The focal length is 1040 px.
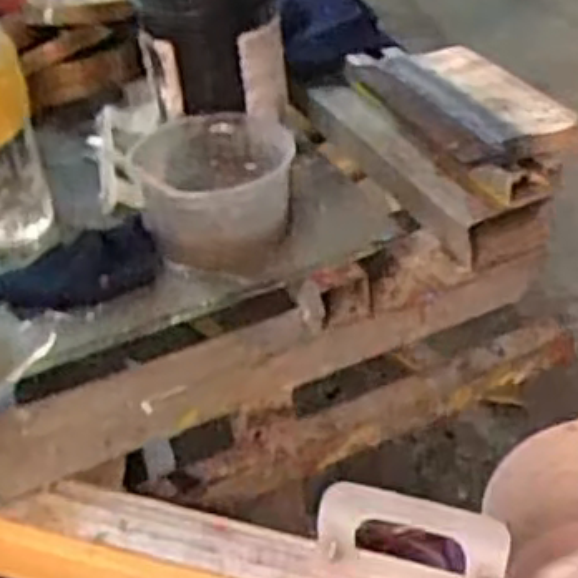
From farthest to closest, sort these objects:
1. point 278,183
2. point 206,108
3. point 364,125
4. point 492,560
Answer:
point 364,125, point 206,108, point 278,183, point 492,560

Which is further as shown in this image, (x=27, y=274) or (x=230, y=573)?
(x=27, y=274)

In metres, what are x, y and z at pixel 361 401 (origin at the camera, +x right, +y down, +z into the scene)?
(0.053, 0.082, 0.765)

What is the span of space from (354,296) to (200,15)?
22.4cm

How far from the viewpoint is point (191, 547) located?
0.67 meters

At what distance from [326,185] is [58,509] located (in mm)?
303

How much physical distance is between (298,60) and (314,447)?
348 mm

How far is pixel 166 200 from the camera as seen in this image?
27.48 inches

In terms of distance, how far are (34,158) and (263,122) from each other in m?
0.18

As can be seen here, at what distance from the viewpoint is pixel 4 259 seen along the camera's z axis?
30.26 inches

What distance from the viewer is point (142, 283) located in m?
0.73

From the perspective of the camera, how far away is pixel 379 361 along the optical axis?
2.527 feet

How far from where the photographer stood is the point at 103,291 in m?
0.73

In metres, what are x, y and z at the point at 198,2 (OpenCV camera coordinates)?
(-0.062, -0.197, 0.714)

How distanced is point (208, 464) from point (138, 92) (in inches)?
13.52

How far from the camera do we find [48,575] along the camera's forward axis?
692mm

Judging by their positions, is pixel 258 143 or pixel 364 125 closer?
pixel 258 143

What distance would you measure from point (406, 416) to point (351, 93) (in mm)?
301

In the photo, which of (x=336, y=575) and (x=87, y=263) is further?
(x=87, y=263)

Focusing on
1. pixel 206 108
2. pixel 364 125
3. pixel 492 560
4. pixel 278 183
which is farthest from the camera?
pixel 364 125

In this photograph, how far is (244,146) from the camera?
776mm

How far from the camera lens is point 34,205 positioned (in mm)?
784

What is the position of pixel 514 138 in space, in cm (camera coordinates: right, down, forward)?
(16.4, -10.9, 74.2)
